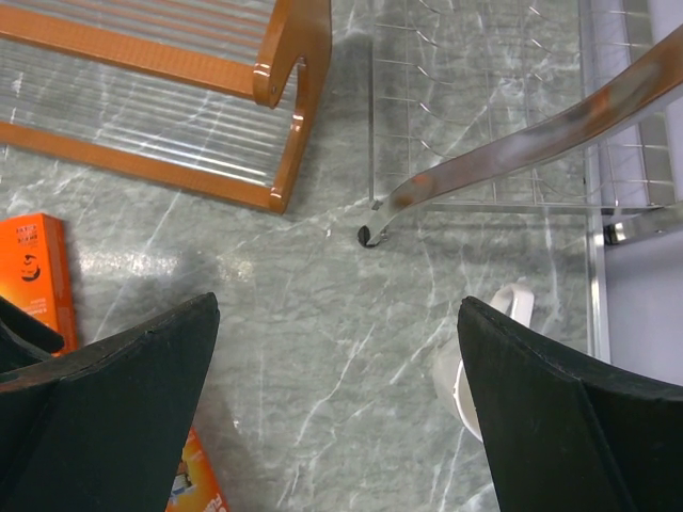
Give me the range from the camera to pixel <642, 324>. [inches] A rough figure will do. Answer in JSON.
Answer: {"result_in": 16}
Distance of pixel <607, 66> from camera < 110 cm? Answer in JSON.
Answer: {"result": true}
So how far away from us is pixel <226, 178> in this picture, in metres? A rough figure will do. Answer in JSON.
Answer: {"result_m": 0.40}
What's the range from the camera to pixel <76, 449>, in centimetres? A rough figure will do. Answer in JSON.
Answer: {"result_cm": 7}
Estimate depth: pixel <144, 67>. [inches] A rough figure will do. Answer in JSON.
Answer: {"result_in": 11}
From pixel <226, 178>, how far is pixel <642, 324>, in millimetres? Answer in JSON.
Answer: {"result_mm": 432}
